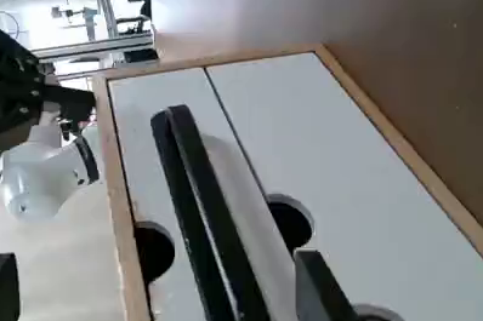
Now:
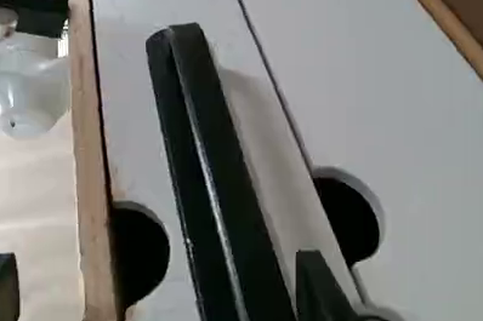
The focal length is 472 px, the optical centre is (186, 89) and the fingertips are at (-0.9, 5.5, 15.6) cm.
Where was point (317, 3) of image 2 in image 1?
[268, 88]
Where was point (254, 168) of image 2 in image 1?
[227, 198]
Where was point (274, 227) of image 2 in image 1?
[242, 233]
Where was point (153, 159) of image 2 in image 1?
[160, 194]
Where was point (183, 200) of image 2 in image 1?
[182, 215]
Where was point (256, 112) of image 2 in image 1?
[227, 161]
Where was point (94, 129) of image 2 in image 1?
[120, 178]
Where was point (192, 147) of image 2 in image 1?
[187, 184]
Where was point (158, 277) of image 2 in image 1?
[168, 265]
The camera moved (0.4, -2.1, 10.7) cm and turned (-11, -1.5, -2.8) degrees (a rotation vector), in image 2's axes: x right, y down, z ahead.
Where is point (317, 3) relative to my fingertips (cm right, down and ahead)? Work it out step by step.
In image 1: (268, 88)
Lens distortion: small
Corrected for the turn = (268, 88) rotated by (11, 1.5, 2.8) degrees = (285, 0)
Shift in x = 285 − 317 = -32 px
Pixels from centre = 285 − 186 = 99 px
Depth = (focal length × move right − pixels from centre × move ahead) / shift = (472 × 0.4 − 99 × 10.7) / (-32) = (188.8 − 1059.3) / (-32) = -870.5 / (-32) = 27.2 cm
Right of the camera = (x − centre x) × depth / focal length = (317 − 186) × 27.2 / 472 = 7.5 cm
Down from the camera = (y − centre y) × depth / focal length = (3 − 89) × 27.2 / 472 = -5.0 cm
From the fingertips = (right, down, depth) − fingertips = (7.5, -5.0, 27.2) − (-0.9, 5.5, 15.6) = (8.4, -10.5, 11.6) cm
Between the fingers? no
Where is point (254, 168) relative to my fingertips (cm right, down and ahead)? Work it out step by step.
In image 1: (227, 198)
Lens distortion: small
Corrected for the turn = (227, 198) rotated by (11, 1.5, 2.8) degrees = (235, 108)
Shift in y = 108 − 168 = -60 px
Pixels from centre = 108 − 89 = 19 px
Depth = (focal length × move down − pixels from centre × move ahead) / shift = (472 × (-2.1) − 19 × 10.7) / (-60) = (-991.2 − 203.3) / (-60) = -1194.5 / (-60) = 19.9 cm
Right of the camera = (x − centre x) × depth / focal length = (254 − 186) × 19.9 / 472 = 2.9 cm
Down from the camera = (y − centre y) × depth / focal length = (168 − 89) × 19.9 / 472 = 3.3 cm
From the fingertips = (right, down, depth) − fingertips = (2.9, 3.3, 19.9) − (-0.9, 5.5, 15.6) = (3.8, -2.2, 4.3) cm
Between the fingers? no
